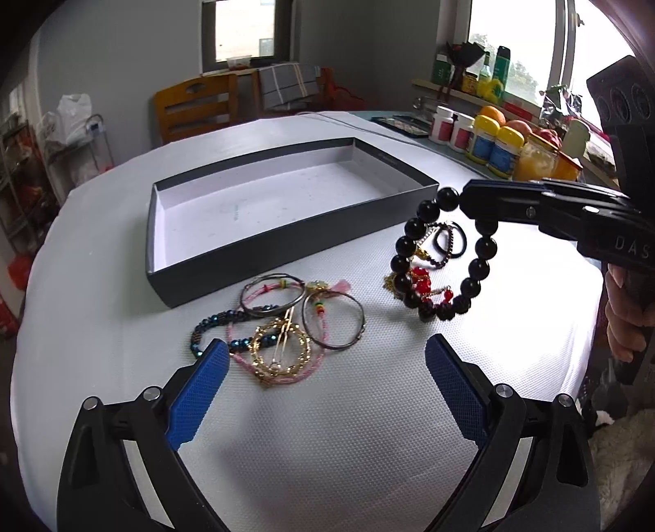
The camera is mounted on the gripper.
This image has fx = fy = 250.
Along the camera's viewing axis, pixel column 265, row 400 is 5 in out.
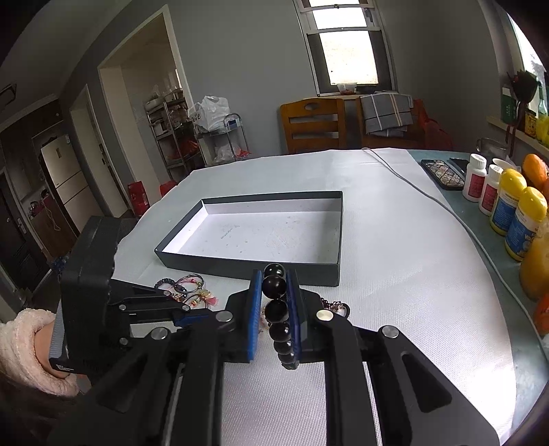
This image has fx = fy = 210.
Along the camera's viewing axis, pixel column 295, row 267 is 9 in out.
